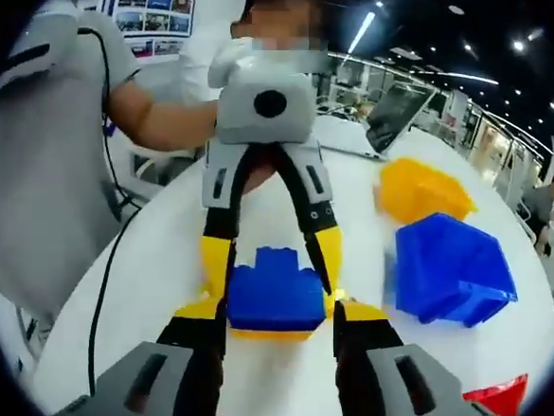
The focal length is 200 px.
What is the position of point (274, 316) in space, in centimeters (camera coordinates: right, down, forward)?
(-0.2, 6.3, 10.3)

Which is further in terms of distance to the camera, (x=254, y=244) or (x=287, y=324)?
(x=254, y=244)

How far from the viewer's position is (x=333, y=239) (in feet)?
0.453

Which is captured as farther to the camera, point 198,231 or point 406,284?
point 198,231

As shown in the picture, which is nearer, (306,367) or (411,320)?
(306,367)

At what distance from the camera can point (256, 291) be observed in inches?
4.58

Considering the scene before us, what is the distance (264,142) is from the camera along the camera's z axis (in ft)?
0.523

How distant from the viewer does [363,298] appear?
0.185 metres

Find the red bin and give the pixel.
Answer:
[495, 397]

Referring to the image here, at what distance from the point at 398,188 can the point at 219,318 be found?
12.02 inches

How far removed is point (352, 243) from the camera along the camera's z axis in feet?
0.808

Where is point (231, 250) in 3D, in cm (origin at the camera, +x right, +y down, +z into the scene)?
(-3.1, 2.9, 13.1)

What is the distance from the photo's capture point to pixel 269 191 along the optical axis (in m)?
0.320

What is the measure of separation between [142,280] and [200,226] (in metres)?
0.104

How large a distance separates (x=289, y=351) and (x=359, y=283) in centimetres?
10.7

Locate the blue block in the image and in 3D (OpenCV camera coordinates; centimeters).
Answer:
[276, 291], at (-0.1, 5.2, 11.7)

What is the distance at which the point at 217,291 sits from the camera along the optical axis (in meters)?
0.120

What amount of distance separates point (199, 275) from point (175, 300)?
1.55 inches

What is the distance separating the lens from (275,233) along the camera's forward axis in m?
0.251
